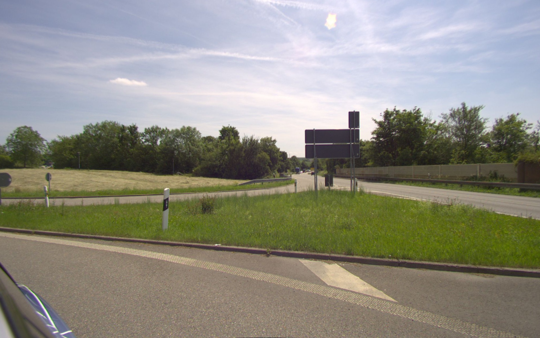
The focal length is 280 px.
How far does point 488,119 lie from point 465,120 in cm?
260

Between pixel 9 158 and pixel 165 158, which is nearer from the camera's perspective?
pixel 165 158

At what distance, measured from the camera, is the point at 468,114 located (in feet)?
113

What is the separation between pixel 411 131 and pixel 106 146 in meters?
62.8

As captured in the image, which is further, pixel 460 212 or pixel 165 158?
pixel 165 158

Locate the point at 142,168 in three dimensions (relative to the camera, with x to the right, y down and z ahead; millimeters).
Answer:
(-26740, 1, 60847)

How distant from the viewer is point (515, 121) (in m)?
33.5

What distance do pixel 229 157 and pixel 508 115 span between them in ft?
128

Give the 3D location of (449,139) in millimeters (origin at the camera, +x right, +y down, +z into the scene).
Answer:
(24372, -3635, 37313)

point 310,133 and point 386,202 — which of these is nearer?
point 386,202

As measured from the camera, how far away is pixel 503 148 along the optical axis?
33.7 meters

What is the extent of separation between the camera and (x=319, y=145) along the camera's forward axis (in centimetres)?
1529

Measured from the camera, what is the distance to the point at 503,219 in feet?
23.8

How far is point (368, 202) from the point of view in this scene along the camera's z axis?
36.3 ft

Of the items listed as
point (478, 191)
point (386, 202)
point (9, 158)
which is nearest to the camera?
point (386, 202)

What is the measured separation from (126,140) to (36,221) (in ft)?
203

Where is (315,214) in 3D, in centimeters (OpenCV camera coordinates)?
(161, 145, 909)

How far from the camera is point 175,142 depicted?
57488 mm

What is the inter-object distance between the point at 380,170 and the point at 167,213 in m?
39.5

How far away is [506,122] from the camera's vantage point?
1328 inches

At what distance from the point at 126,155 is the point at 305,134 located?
198 feet

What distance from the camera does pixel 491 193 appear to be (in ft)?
65.7

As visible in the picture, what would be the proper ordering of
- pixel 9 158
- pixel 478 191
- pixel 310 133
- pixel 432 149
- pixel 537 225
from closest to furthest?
pixel 537 225 < pixel 310 133 < pixel 478 191 < pixel 432 149 < pixel 9 158
